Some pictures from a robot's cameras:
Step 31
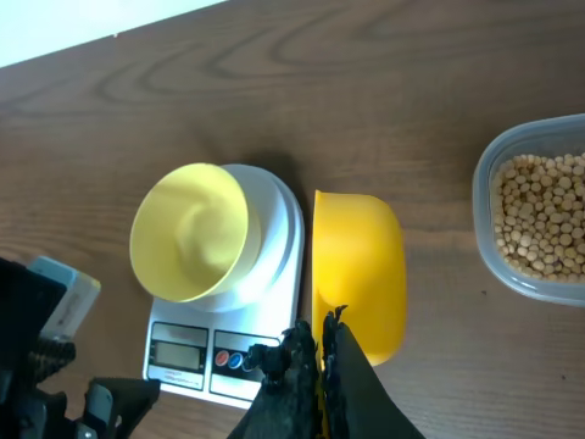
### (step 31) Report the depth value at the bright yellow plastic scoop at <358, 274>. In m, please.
0.114 m.

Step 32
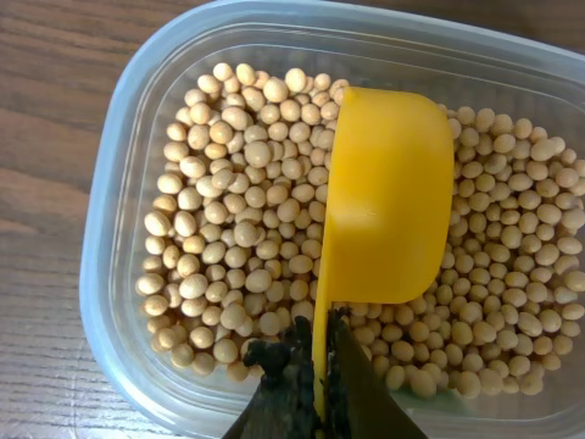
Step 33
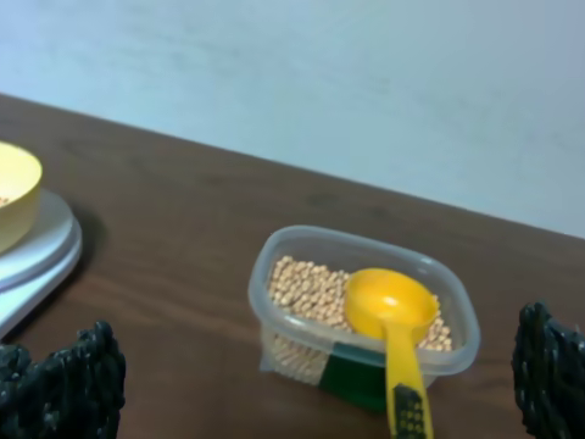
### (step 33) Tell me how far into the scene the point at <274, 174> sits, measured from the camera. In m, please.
0.573 m.

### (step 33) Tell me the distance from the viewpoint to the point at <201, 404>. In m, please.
0.264 m.

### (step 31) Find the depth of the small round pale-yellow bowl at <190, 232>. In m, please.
0.382 m.

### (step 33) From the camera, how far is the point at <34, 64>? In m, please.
0.577 m.

